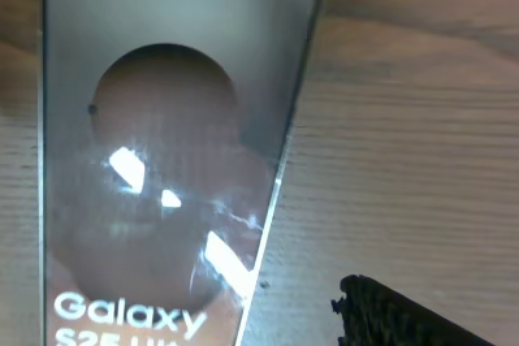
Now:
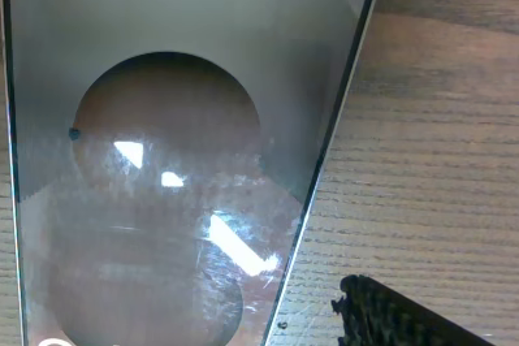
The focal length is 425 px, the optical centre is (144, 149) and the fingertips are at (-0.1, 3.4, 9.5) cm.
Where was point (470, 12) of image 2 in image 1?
[400, 16]
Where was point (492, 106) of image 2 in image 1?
[423, 91]
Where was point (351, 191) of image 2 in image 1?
[317, 163]
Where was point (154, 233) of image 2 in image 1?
[154, 195]
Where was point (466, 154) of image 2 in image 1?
[407, 131]
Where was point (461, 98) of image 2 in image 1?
[398, 85]
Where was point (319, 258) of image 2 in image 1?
[293, 223]
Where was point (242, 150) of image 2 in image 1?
[224, 123]
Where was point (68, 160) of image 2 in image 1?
[86, 131]
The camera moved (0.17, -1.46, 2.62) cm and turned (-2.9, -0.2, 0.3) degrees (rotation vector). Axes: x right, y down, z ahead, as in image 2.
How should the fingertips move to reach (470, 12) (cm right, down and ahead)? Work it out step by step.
Same point in image 1: (400, 16)
Lens distortion: small
Corrected for the turn = (400, 16) rotated by (2.9, 0.2, -0.3) degrees = (406, -10)
Shift in x = 406 - 470 = -64 px
Pixels from centre = 406 - 144 = 262 px
Depth = (focal length * move right - pixels from centre * move ahead) / shift = (425 * 0.17 - 262 * 2.62) / (-64) = (72.25 - 686.44) / (-64) = -614.19 / (-64) = 9.6 cm
Right of the camera = (x - centre x) * depth / focal length = (470 - 144) * 9.6 / 425 = 7.4 cm
Down from the camera = (y - centre y) * depth / focal length = (12 - 149) * 9.6 / 425 = -3.1 cm
From the fingertips = (right, down, depth) - fingertips = (7.4, -3.1, 9.6) - (-0.1, 3.4, 9.5) = (7.5, -6.5, 0.1) cm
Between the fingers? no
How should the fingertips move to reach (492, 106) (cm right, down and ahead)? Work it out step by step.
Same point in image 1: (423, 91)
Lens distortion: small
Corrected for the turn = (423, 91) rotated by (2.9, 0.2, -0.3) degrees = (427, 67)
Shift in x = 427 - 492 = -65 px
Pixels from centre = 427 - 144 = 283 px
Depth = (focal length * move right - pixels from centre * move ahead) / shift = (425 * 0.17 - 283 * 2.62) / (-65) = (72.25 - 741.46) / (-65) = -669.21 / (-65) = 10.3 cm
Right of the camera ~ 8.6 cm
Down from the camera ~ -1.1 cm
From the fingertips = (right, down, depth) - fingertips = (8.6, -1.1, 10.3) - (-0.1, 3.4, 9.5) = (8.7, -4.5, 0.8) cm
Between the fingers? no
